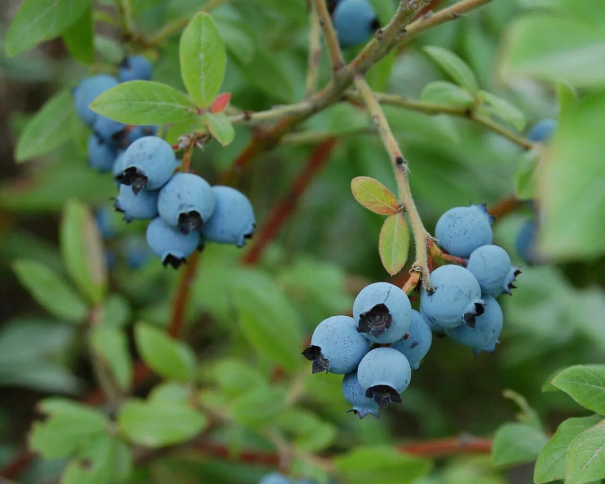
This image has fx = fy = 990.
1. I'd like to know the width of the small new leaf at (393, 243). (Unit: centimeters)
roughly 0.6 cm
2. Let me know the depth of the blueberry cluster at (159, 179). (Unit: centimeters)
About 19.4 cm.
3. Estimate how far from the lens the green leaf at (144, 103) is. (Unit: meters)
It's roughly 0.200 m from the lens.
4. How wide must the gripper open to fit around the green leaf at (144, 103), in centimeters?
It's about 0.9 cm across.
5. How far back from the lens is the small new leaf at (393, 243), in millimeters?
Its depth is about 187 mm.
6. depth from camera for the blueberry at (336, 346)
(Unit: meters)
Its depth is about 0.177 m.
